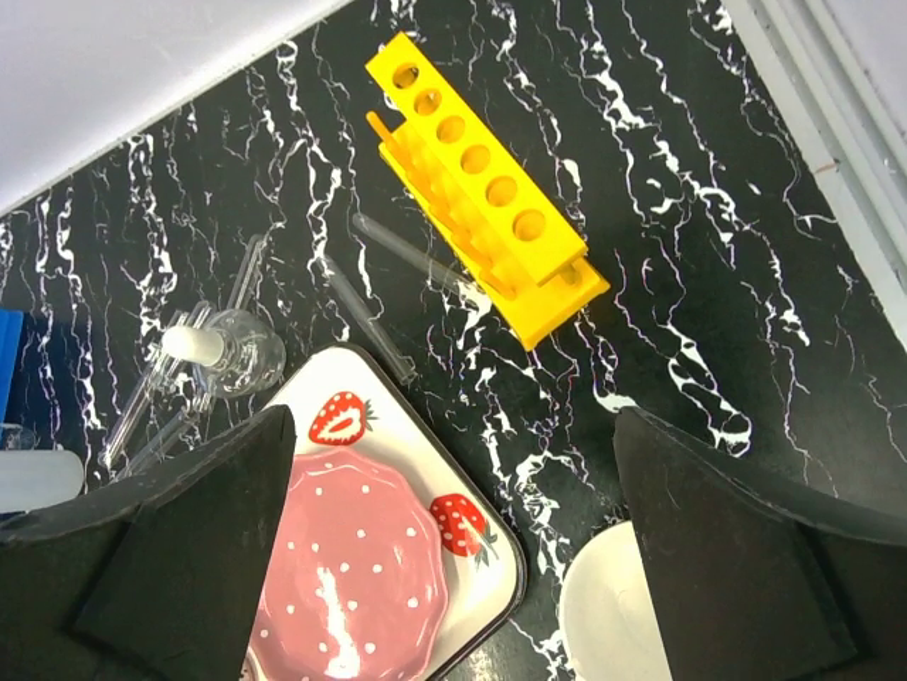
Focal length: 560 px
Prompt: which way does the white bowl at (608, 624) move in the image to get to the yellow rack at (476, 186), up or down?
Response: up

Prompt: Along the image's horizontal axis, which side of the white bowl at (608, 624) do the jaws fall on?
Response: left

Prompt: Along the image's horizontal axis, which side of the yellow rack at (476, 186) do the jaws fall on?
Response: left

Prompt: Does 20cm of forward motion overshoot the yellow rack at (476, 186), in terms of where the gripper's fingertips end up? Answer yes or no.
Response: No.

